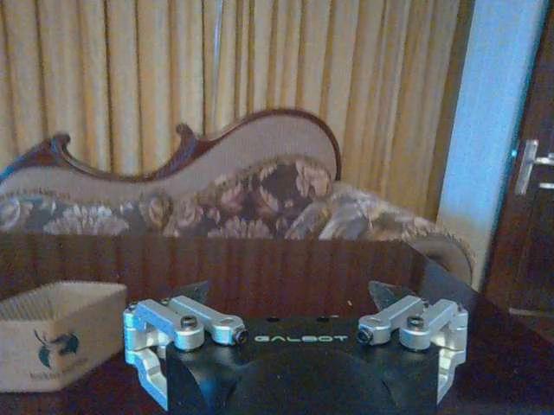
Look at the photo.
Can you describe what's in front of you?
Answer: My gripper is over a dark, shiny table, with a light-coloured box printed with a dark logo on the left. Behind the table is an ornate sofa with curved wooden trim and floral upholstery, set against long golden-beige curtains. A dark wooden door with a metal handle is on the right.
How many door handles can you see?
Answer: One
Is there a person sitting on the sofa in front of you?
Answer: No, nobody is sitting on it.
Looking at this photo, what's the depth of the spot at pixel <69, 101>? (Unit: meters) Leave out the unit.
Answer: 1.99
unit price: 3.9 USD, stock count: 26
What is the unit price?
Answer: 3.9 USD
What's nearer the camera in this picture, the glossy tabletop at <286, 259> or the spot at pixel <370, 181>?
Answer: glossy tabletop at <286, 259>
